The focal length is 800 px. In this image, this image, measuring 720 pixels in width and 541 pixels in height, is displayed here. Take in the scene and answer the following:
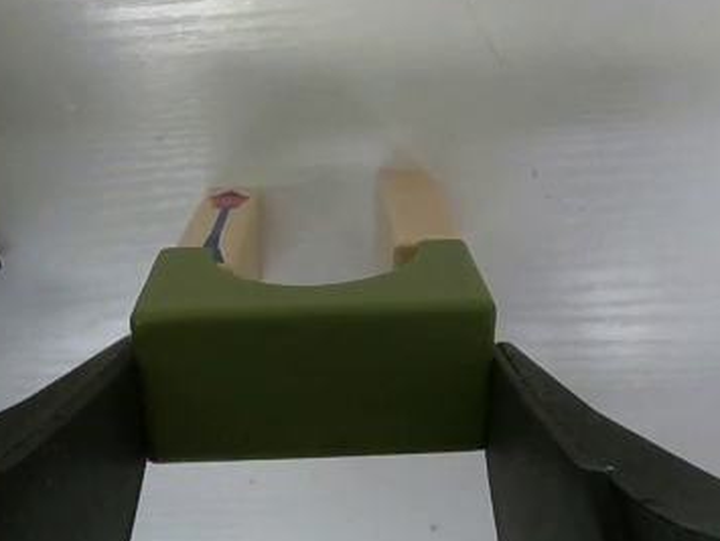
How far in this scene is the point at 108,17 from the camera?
7.76 inches

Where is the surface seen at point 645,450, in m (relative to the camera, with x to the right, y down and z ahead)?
(0.034, 0.021, 0.094)

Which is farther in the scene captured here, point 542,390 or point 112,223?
point 112,223

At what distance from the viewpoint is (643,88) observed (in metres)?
0.209

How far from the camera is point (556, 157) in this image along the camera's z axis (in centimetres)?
21.5

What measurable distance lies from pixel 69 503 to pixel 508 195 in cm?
14.8

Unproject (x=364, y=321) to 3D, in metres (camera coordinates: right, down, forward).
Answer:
(0.001, 0.008, 0.130)

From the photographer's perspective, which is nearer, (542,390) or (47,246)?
(542,390)

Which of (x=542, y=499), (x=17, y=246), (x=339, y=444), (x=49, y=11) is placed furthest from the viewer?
(x=17, y=246)

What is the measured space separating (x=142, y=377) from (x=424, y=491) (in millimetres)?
140

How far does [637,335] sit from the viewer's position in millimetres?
235

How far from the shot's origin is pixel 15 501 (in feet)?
0.282

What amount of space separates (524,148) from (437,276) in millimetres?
85

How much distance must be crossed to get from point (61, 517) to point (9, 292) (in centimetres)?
13.8

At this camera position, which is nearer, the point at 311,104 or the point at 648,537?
the point at 648,537

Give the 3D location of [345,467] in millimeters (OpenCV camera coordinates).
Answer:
(-4, 60, 246)

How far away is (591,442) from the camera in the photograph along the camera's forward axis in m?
0.095

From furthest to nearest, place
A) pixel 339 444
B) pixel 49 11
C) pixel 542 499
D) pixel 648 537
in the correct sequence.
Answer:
1. pixel 49 11
2. pixel 339 444
3. pixel 542 499
4. pixel 648 537

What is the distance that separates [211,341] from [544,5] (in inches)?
5.02

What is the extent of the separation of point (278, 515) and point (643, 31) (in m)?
0.177

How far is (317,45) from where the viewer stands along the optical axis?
202mm

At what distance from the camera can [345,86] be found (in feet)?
0.675

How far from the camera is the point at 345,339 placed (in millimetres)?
131
